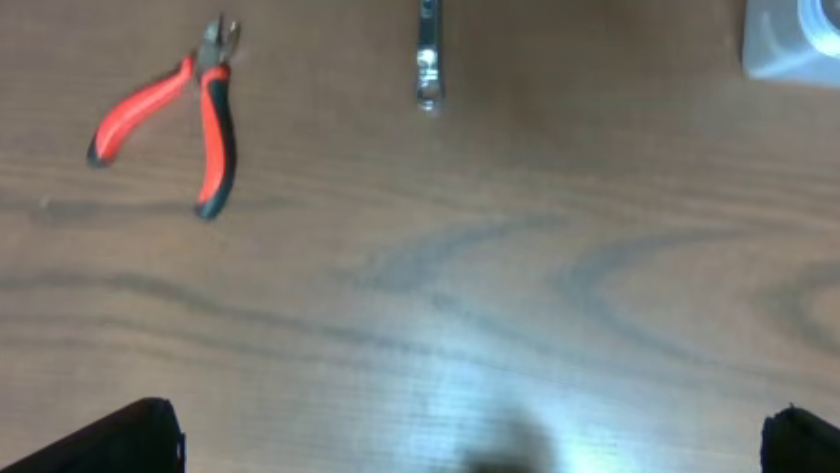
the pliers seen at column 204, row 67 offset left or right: left: 14.9 centimeters
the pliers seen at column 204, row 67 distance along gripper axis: 26.3 centimeters
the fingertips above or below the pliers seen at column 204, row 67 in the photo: below
